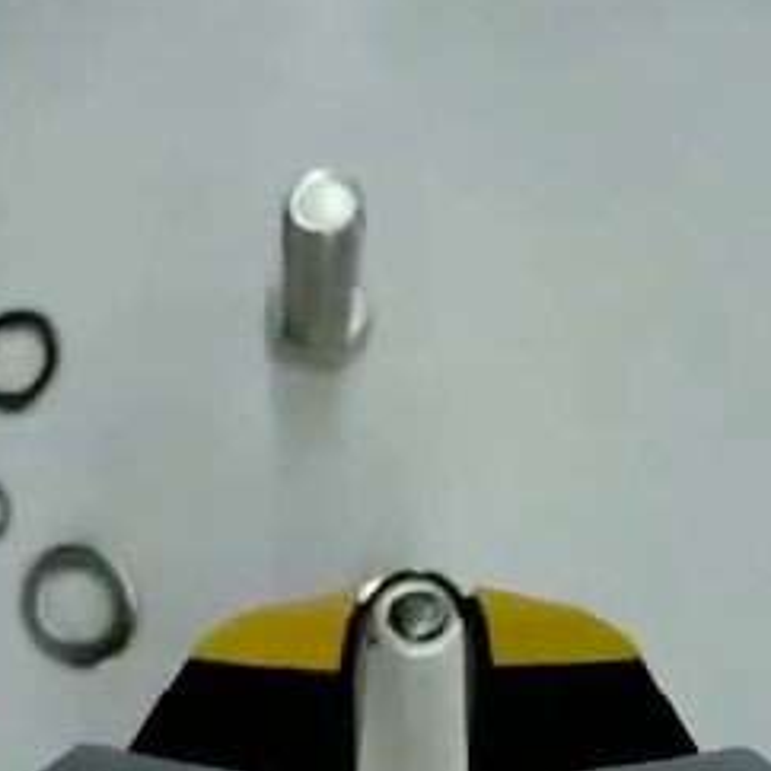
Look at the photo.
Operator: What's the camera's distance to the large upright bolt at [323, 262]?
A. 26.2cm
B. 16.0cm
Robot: B
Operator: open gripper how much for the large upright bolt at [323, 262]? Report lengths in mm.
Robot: 20mm
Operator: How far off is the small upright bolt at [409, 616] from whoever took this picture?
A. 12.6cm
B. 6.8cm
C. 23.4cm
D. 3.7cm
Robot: A
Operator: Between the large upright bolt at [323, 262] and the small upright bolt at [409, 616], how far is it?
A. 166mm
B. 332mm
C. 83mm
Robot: C
